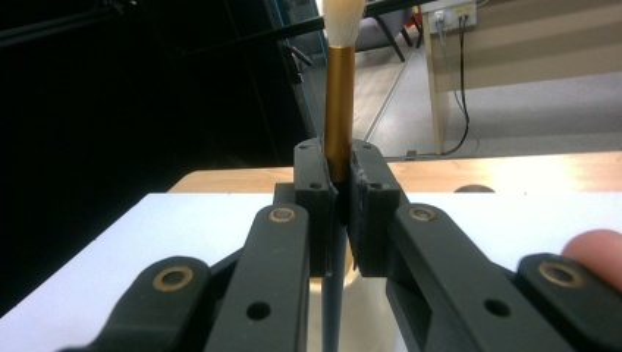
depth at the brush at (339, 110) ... 3.8 inches.
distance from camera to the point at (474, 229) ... 12.4 inches.
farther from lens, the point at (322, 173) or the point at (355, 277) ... The point at (355, 277).
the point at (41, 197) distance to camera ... 39.1 inches.
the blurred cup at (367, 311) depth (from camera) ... 7.5 inches.
